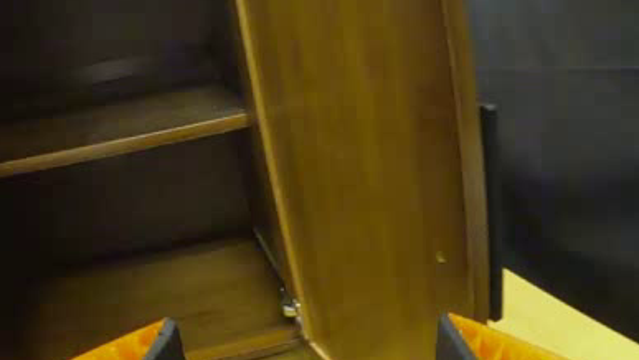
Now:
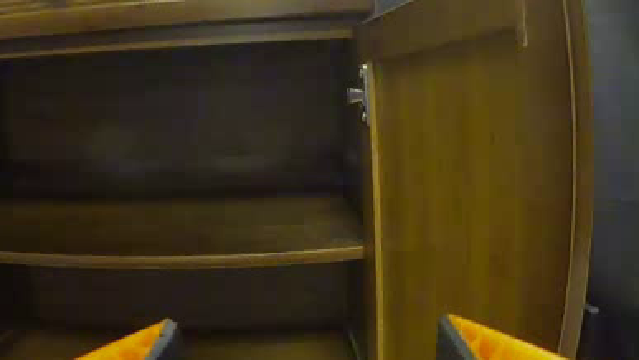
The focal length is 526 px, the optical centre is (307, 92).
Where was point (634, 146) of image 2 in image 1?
[511, 22]
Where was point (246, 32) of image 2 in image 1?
out of view
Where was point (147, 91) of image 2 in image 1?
[13, 12]
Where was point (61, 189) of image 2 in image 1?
out of view
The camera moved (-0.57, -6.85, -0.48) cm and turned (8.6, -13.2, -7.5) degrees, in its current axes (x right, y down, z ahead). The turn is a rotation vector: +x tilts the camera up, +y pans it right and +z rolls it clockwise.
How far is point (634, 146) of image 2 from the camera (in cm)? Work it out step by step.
In image 1: (511, 22)
Lens distortion: too large to triangulate
Depth by eye ≈ 91.3 cm
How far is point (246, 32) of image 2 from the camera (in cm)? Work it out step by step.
In image 1: out of view, so can't triangulate
Depth by eye ≈ 43.8 cm
